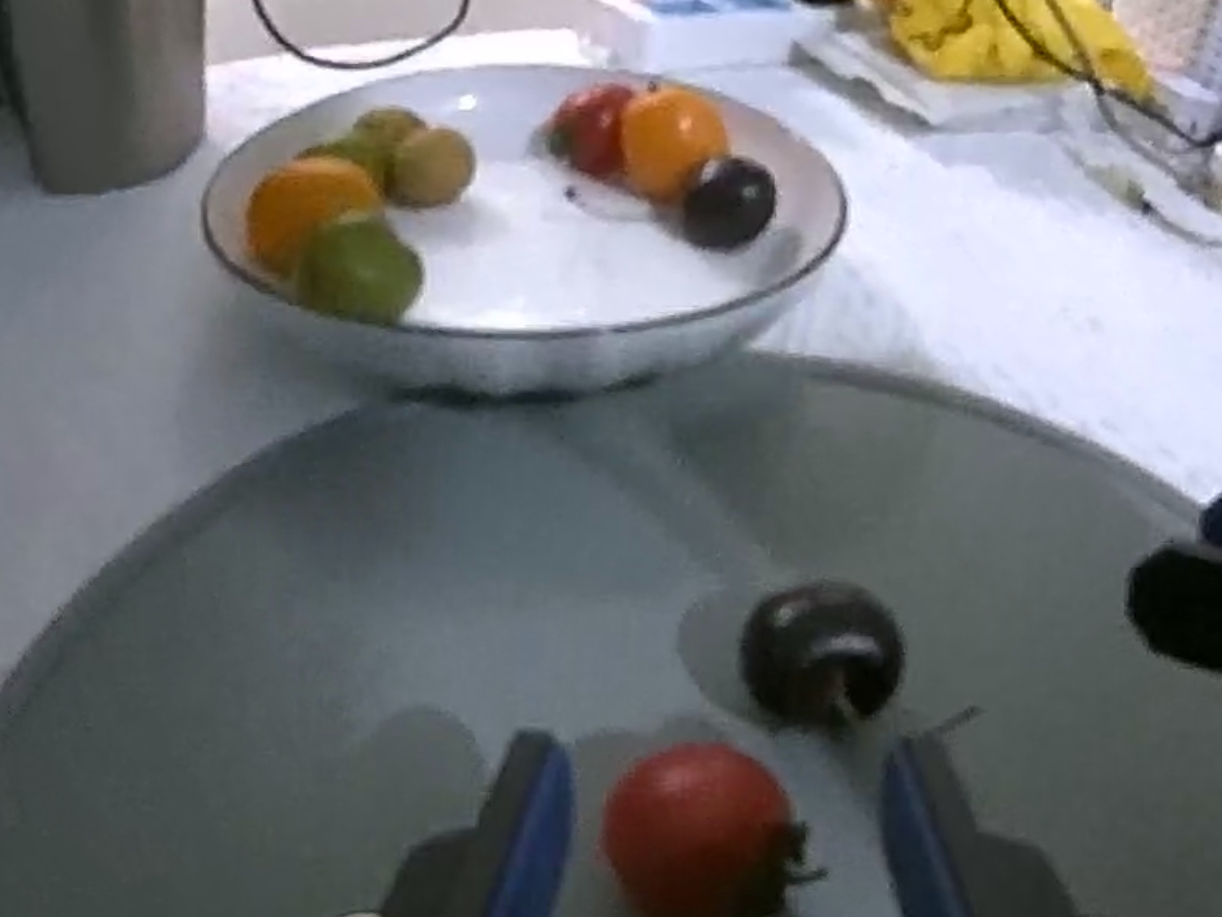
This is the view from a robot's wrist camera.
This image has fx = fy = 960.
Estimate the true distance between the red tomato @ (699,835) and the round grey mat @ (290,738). 7.5 cm
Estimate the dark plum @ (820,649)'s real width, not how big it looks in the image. 2.8 cm
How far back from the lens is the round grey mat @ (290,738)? 15.1 cm
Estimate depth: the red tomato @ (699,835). 12.7 cm
